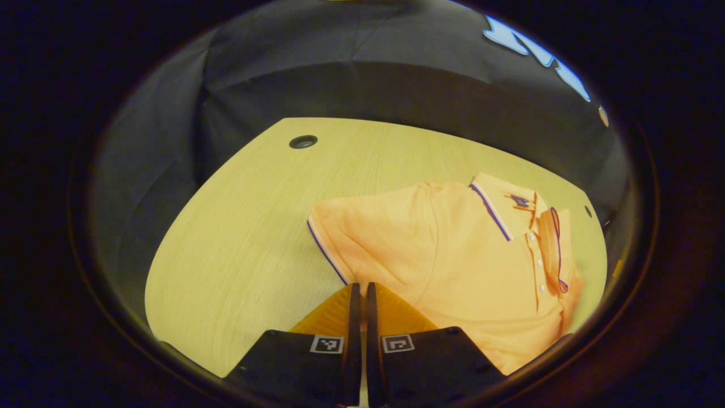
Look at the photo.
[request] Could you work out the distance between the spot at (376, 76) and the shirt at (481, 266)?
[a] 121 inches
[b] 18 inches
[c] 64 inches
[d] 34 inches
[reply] [b]
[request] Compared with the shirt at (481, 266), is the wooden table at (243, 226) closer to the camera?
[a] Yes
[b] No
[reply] [b]
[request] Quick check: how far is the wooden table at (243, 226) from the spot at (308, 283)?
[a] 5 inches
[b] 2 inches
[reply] [a]
